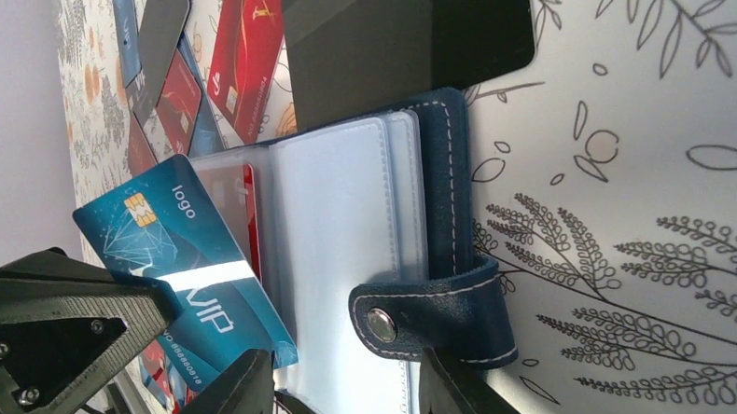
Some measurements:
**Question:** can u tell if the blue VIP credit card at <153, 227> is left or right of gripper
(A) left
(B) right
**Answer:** A

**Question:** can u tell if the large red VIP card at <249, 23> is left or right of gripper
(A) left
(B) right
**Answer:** A

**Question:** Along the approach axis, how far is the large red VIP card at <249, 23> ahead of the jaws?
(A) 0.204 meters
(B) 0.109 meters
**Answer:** B

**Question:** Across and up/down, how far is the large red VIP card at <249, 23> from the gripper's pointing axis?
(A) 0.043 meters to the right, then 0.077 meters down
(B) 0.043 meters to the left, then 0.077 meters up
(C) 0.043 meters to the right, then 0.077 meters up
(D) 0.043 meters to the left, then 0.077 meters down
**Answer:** B

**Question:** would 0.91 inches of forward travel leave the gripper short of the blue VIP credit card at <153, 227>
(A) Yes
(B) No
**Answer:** A

